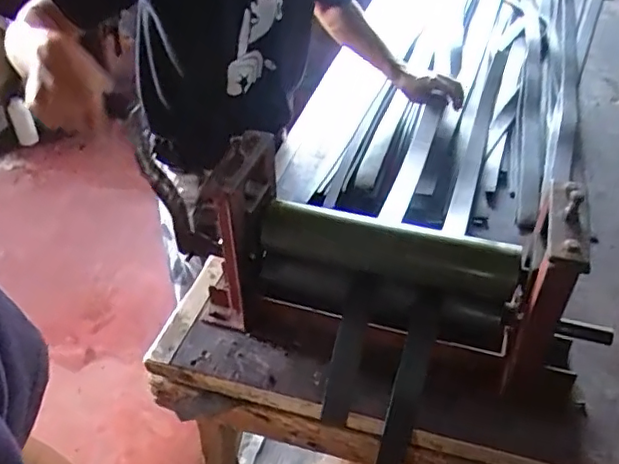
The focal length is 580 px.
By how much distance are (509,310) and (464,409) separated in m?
0.16

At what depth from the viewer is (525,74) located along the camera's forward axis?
1579 millimetres

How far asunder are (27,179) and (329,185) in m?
2.09

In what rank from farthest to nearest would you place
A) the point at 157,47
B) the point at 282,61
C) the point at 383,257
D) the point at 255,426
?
the point at 282,61 > the point at 157,47 > the point at 255,426 > the point at 383,257

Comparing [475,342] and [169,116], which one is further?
[169,116]

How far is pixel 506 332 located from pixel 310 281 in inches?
10.06

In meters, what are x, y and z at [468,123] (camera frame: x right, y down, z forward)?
(0.329, -0.224, 1.208)

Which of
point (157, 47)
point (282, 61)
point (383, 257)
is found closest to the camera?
point (383, 257)

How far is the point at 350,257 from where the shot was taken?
0.74 meters

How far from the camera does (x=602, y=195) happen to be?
1.04 m

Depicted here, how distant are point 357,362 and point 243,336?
16.1 cm

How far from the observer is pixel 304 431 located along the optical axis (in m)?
0.76

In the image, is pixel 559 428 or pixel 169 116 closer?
pixel 559 428

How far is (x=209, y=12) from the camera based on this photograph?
95.7 centimetres

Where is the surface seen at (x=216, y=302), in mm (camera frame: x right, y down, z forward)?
(-134, 102, 840)

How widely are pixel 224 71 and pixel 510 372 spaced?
2.210 ft

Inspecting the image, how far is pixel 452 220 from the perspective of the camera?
29.45 inches

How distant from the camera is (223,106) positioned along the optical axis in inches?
41.58

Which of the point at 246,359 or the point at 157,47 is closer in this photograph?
the point at 246,359

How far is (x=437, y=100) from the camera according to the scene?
3.944 feet

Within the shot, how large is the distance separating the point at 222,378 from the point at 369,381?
198 mm

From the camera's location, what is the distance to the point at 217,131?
3.472 feet

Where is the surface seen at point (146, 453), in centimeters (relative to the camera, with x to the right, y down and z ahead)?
(-46.6, 63.4, 166.7)
